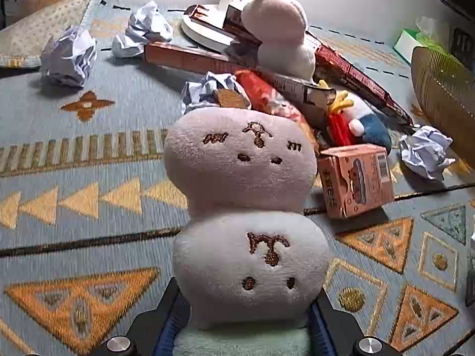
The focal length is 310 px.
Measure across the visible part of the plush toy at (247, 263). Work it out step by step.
Actual size ≈ 4.8 cm
Endpoints: (173, 266), (329, 260)
Size in pixels = sqrt((329 - 173)^2 + (266 - 260)^2) = 156 px
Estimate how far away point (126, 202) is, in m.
0.178
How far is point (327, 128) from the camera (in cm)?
22.2
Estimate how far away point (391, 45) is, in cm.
55.3
